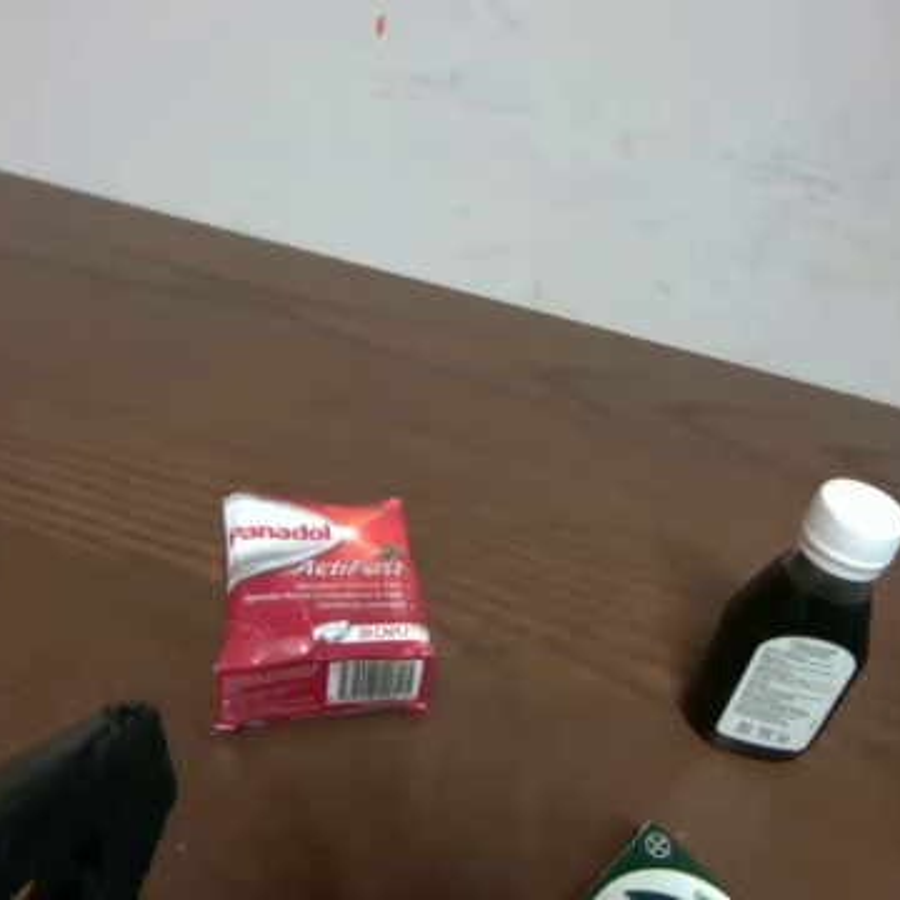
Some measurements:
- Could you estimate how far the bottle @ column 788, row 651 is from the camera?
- ~0.277 m
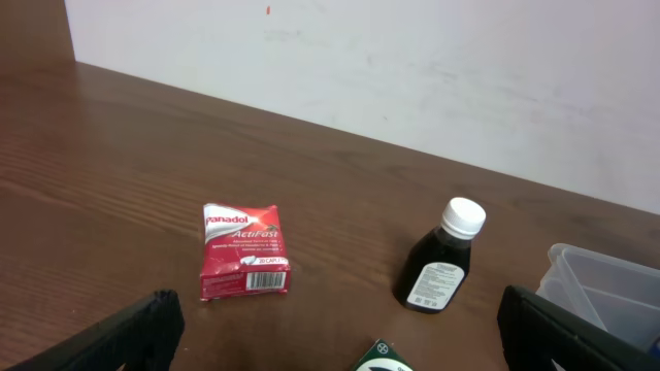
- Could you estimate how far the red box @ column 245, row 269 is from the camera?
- ~0.265 m
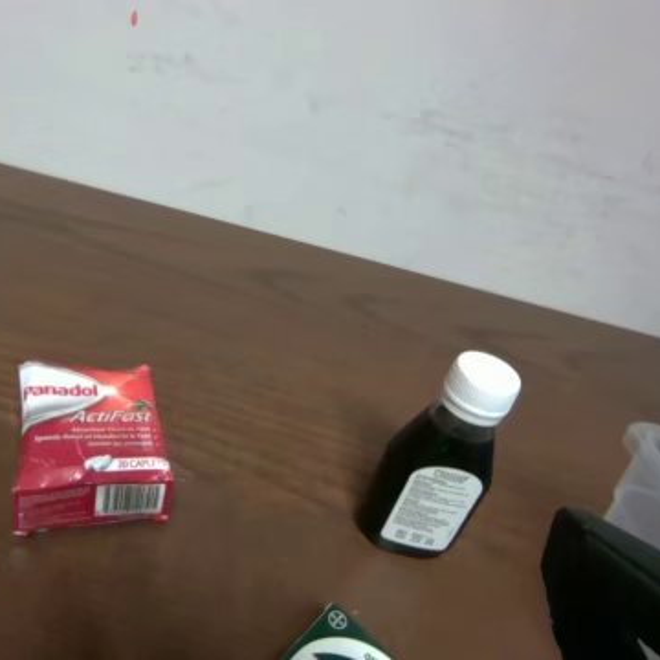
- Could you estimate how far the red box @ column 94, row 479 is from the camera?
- ~0.265 m
